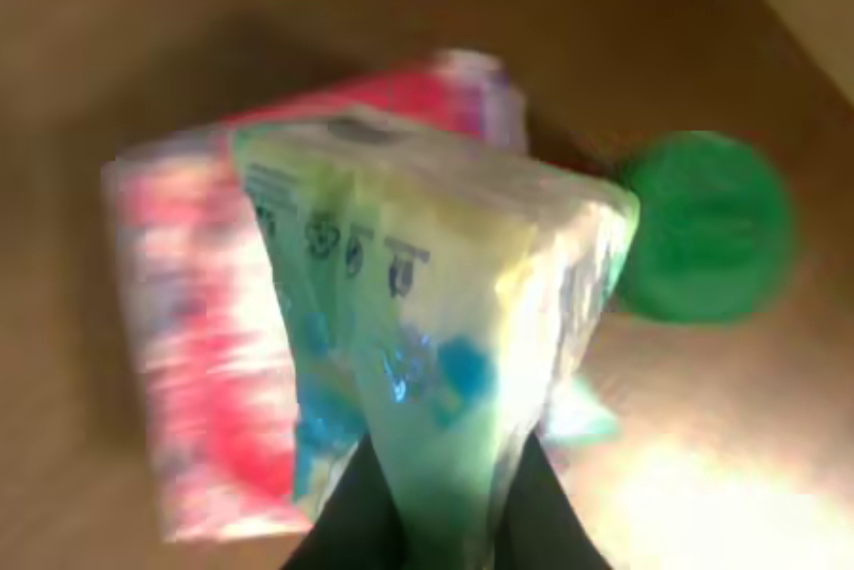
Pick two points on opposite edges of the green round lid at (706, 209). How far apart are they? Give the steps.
Actual size ≈ 6.7 cm
Endpoints: (706, 131), (706, 322)
Size in pixels = 322 - 131 = 191 px
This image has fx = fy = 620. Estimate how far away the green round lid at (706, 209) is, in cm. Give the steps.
Depth = focal length × actual size / size in pixels = 620 × 6.7 / 191 = 21.7 cm
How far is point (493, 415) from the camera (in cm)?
6.5
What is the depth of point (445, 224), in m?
0.066
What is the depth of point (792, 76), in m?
0.334
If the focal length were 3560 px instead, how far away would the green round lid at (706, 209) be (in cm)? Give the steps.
Depth = focal length × actual size / size in pixels = 3560 × 6.7 / 191 = 124.9 cm
